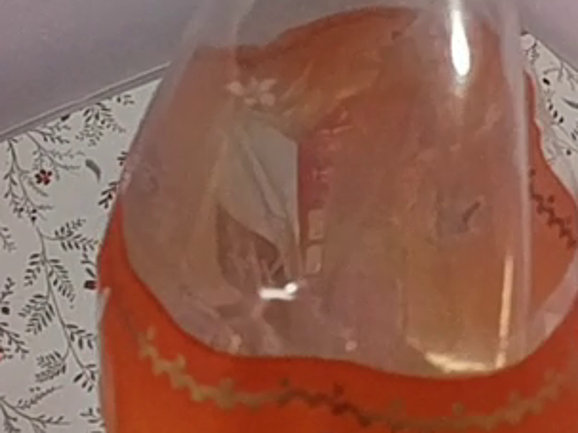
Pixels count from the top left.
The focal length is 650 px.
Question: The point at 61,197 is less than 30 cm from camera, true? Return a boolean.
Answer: False

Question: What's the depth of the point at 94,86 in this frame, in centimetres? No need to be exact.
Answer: Approximately 56 cm

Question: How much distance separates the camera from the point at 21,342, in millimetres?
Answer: Approximately 383 mm

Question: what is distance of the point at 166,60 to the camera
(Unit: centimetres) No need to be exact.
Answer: Approximately 60 cm

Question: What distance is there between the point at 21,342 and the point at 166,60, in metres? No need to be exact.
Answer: Approximately 0.32 m

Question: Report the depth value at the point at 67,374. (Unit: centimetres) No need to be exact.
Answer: Approximately 37 cm

